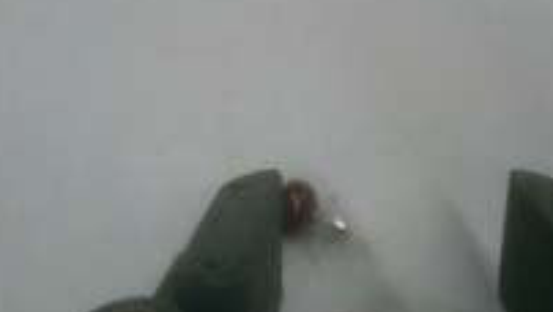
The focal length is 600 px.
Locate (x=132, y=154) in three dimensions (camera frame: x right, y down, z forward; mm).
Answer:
(-29, 0, 125)

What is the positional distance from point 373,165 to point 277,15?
0.138ft

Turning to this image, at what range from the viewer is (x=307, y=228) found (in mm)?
117

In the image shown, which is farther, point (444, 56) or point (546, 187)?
point (444, 56)

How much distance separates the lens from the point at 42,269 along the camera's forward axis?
11.7 centimetres

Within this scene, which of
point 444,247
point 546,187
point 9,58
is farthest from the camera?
point 9,58

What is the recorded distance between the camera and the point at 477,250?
0.114 m

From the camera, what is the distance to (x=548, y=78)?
0.129 metres

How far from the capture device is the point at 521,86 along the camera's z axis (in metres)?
0.128

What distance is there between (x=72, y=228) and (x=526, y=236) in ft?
0.276

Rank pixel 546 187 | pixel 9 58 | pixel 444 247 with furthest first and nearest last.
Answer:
pixel 9 58, pixel 444 247, pixel 546 187

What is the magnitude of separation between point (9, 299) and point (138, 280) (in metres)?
0.023

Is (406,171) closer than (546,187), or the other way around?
(546,187)

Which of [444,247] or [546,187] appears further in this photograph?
[444,247]

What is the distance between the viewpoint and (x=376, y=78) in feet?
0.427

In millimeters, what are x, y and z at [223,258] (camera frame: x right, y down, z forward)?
(-6, 12, 73)

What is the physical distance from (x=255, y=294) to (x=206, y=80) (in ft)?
0.222

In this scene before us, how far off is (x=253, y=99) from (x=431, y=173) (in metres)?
0.041

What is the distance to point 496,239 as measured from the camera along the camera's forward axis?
0.115m

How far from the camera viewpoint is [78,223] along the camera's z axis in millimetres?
120

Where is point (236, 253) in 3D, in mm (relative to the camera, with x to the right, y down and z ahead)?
(-5, 12, 73)

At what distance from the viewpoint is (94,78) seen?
0.435ft
